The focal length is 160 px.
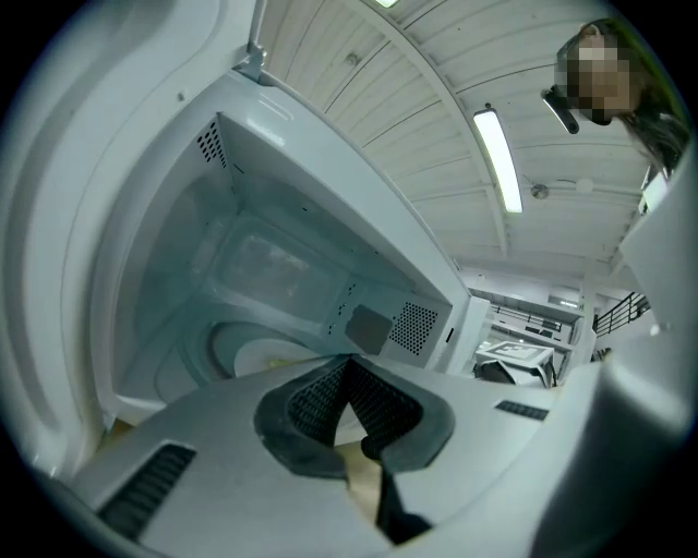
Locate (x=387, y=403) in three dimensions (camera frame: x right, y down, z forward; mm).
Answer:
(19, 63, 69)

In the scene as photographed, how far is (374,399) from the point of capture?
0.257 feet

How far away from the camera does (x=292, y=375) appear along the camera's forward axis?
7.6 centimetres

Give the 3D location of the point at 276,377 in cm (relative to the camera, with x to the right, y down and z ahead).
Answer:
(-3.7, 5.0, 7.2)

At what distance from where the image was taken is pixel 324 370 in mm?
85

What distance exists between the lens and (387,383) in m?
0.071

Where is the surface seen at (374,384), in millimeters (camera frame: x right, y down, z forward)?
(13, 57, 79)

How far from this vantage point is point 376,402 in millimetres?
76

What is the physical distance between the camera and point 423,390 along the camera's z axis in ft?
0.203

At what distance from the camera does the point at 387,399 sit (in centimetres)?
6.9

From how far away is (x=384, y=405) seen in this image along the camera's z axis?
0.233 ft

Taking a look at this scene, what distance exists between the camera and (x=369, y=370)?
0.275 ft
